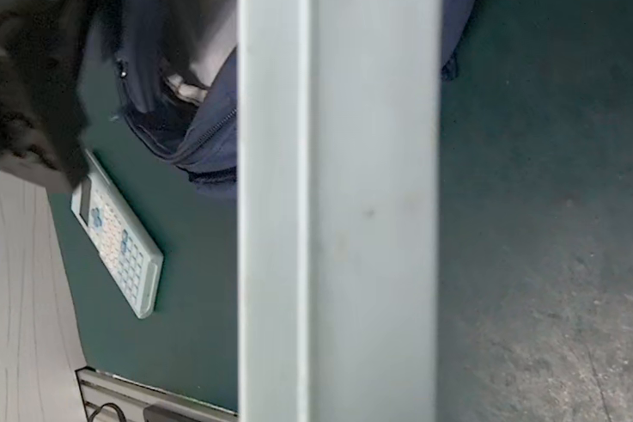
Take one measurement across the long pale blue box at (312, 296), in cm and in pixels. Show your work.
True span ~ 2.5 cm
Endpoints: (239, 296), (436, 296)
Span in pixels = 436 - 239 = 197 px
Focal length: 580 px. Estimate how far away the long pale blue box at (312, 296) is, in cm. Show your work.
Distance from the camera = focal length * true span / span in pixels = 580 * 2.5 / 197 = 7.4 cm
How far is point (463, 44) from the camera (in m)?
0.271
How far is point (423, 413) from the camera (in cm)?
7.3
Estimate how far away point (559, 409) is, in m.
0.275
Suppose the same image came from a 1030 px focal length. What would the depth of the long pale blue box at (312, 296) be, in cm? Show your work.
Distance from the camera = focal length * true span / span in pixels = 1030 * 2.5 / 197 = 13.1 cm
